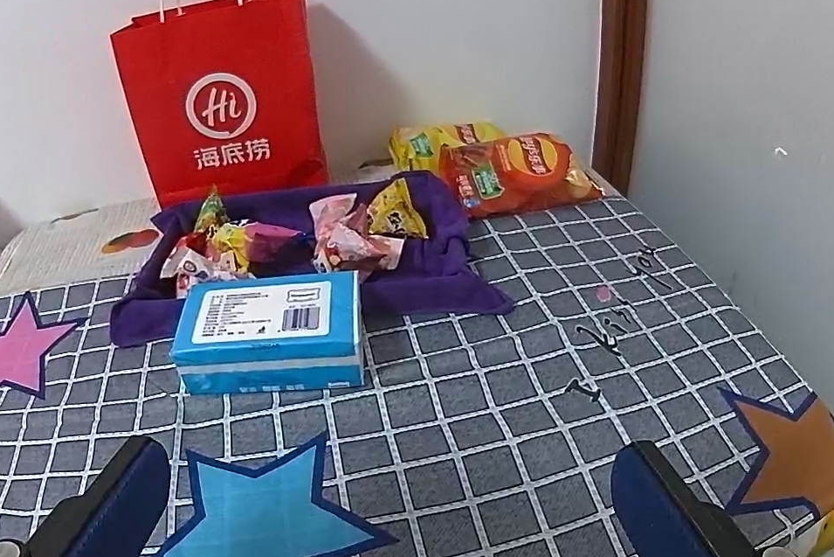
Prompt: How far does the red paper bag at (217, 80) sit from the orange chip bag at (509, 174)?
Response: My estimate is 36.4 centimetres.

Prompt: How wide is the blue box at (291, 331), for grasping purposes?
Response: Maybe 9.7 centimetres.

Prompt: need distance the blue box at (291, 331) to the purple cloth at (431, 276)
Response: approx 18.1 centimetres

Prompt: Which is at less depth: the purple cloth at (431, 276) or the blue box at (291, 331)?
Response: The blue box.

